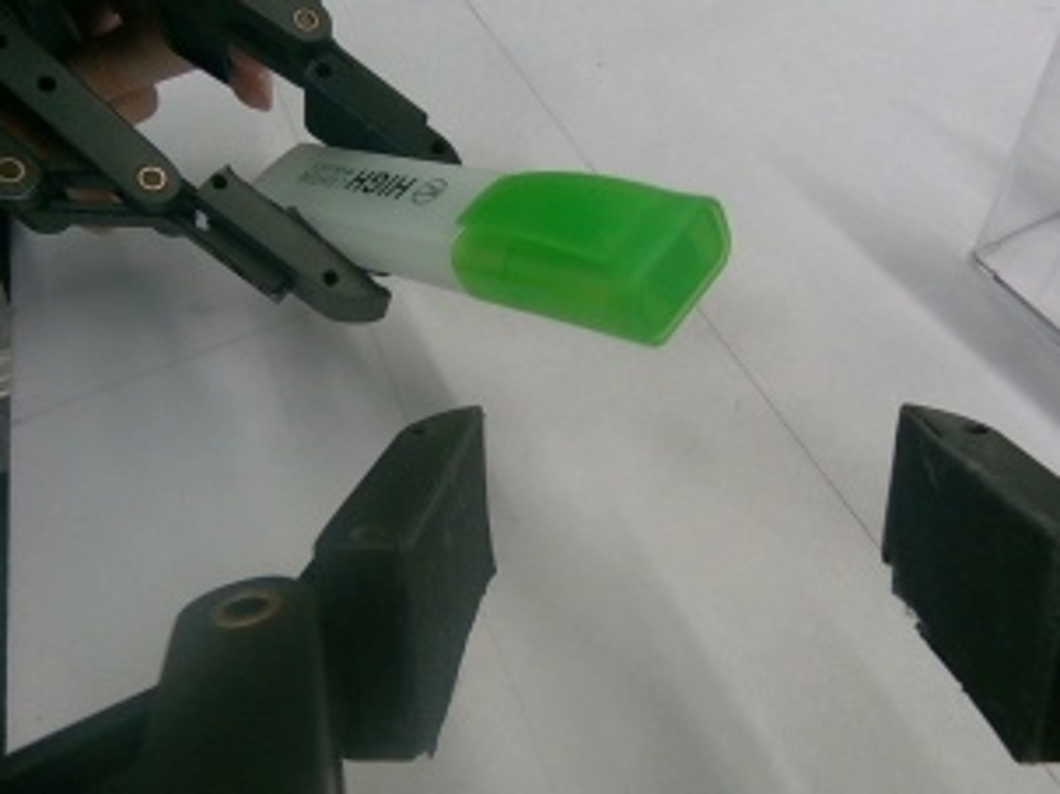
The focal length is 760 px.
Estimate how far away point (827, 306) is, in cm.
22.9
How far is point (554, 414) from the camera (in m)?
0.214
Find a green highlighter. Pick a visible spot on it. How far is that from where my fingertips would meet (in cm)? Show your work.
Where the fingertips would meet: pixel (680, 477), depth ≈ 11.2 cm
Green highlighter: pixel (582, 250), depth ≈ 11.5 cm
Ahead = object depth − fingertip depth = 11.5 − 11.2 = 0.3 cm
Right of the fingertips ≈ -1.5 cm
Down from the fingertips ≈ -3.4 cm
Distance = √(ahead² + right² + down²) = √(0.3² + (-1.5)² + (-3.4)²) = 3.7 cm
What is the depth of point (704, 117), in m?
0.287
